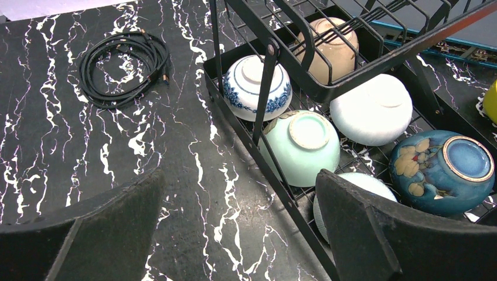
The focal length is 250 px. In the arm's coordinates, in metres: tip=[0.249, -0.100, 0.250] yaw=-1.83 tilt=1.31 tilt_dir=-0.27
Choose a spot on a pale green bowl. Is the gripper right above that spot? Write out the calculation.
Pale green bowl: at (300, 133)
Spot straight below the gripper: (237, 224)
Error right in the image: about 0.081 m
Error up in the image: about 0.103 m
Image right, in the arm's axes = (cos(yaw), sin(yaw)) = (cos(-1.83), sin(-1.83)) = (-0.256, -0.967)
Image up, in the arm's axes = (-sin(yaw), cos(yaw)) = (0.967, -0.256)
Move = error right * image right + error up * image up = 0.081 * (-0.256, -0.967) + 0.103 * (0.967, -0.256) = (0.079, -0.105) m
Target = tip + move = (0.249, -0.100) + (0.079, -0.105) = (0.328, -0.205) m
Length of the move = sqrt(0.079^2 + (-0.105)^2) = 0.131 m
Lined up (within 0.02 m)? 0.131 >= 0.02, so no
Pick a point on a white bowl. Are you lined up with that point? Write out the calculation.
White bowl: at (244, 74)
Spot straight below the gripper: (237, 224)
Error right in the image: about 0.008 m
Error up in the image: about 0.202 m
Image right, in the arm's axes = (cos(yaw), sin(yaw)) = (cos(-1.83), sin(-1.83)) = (-0.256, -0.967)
Image up, in the arm's axes = (-sin(yaw), cos(yaw)) = (0.967, -0.256)
Move = error right * image right + error up * image up = 0.008 * (-0.256, -0.967) + 0.202 * (0.967, -0.256) = (0.193, -0.059) m
Target = tip + move = (0.249, -0.100) + (0.193, -0.059) = (0.442, -0.159) m
Length of the move = sqrt(0.193^2 + (-0.059)^2) = 0.202 m
Lined up (within 0.02 m)? 0.202 >= 0.02, so no
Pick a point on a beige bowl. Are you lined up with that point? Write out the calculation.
Beige bowl: at (335, 50)
Spot straight below the gripper: (237, 224)
Error right in the image: about 0.149 m
Error up in the image: about 0.247 m
Image right, in the arm's axes = (cos(yaw), sin(yaw)) = (cos(-1.83), sin(-1.83)) = (-0.256, -0.967)
Image up, in the arm's axes = (-sin(yaw), cos(yaw)) = (0.967, -0.256)
Move = error right * image right + error up * image up = 0.149 * (-0.256, -0.967) + 0.247 * (0.967, -0.256) = (0.201, -0.207) m
Target = tip + move = (0.249, -0.100) + (0.201, -0.207) = (0.450, -0.307) m
Length of the move = sqrt(0.201^2 + (-0.207)^2) = 0.289 m
Lined up (within 0.02 m)? 0.289 >= 0.02, so no
